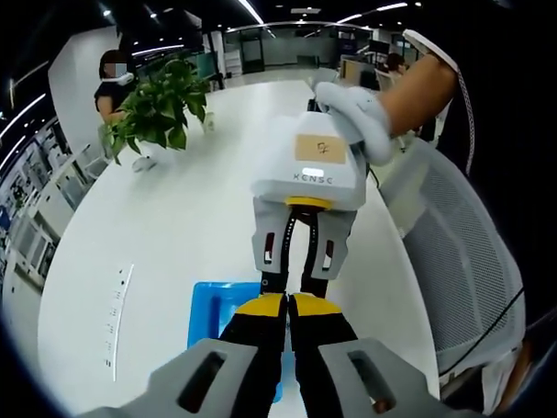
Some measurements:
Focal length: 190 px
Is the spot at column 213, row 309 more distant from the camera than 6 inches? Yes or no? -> Yes.
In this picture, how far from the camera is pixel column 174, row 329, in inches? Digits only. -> 9.7
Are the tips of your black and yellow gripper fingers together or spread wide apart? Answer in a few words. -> Close together
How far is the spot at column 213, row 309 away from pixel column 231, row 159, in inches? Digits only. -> 16.9
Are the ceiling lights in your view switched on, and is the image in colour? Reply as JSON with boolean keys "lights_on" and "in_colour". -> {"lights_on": true, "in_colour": true}
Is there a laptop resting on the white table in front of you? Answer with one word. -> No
